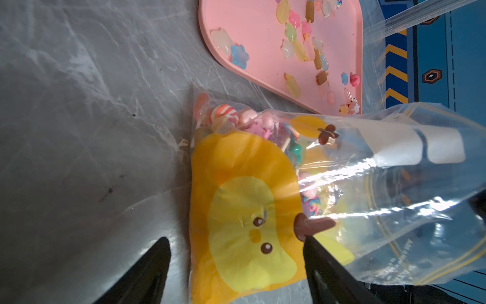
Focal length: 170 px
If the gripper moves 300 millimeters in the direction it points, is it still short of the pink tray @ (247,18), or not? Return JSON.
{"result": false}

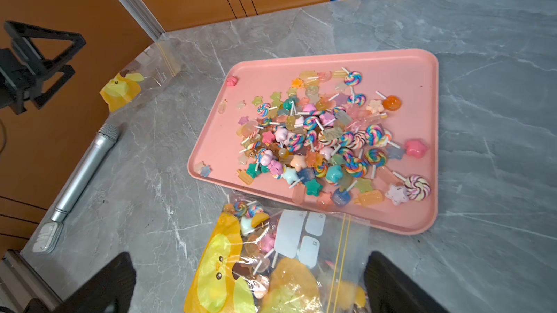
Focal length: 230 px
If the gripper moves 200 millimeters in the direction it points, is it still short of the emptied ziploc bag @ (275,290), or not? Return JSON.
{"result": false}

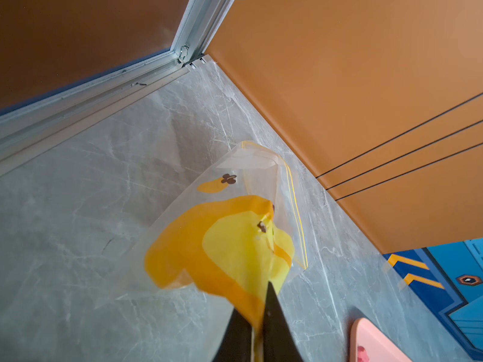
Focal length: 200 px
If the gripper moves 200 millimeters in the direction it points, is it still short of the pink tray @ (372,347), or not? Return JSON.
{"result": false}

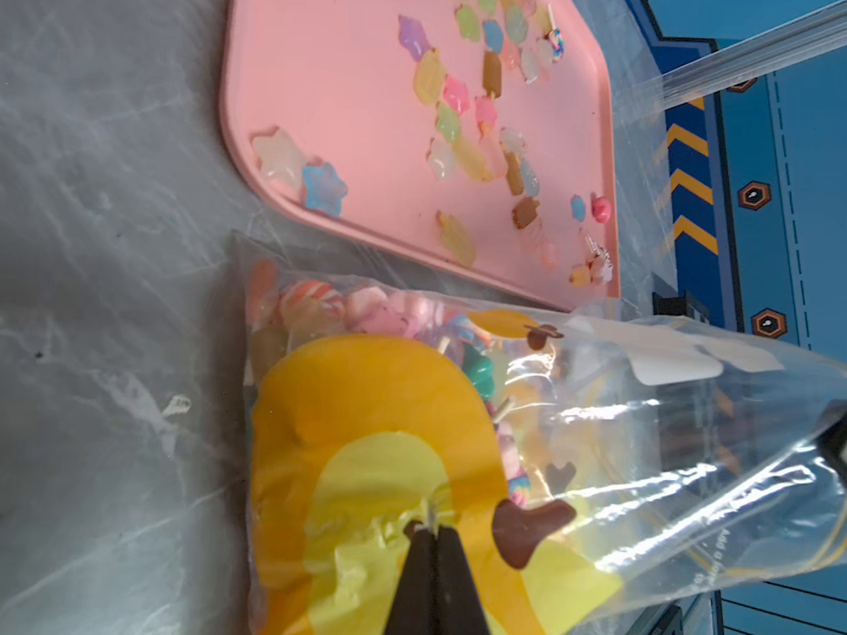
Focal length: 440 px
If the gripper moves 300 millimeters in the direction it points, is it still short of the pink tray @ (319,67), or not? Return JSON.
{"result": false}

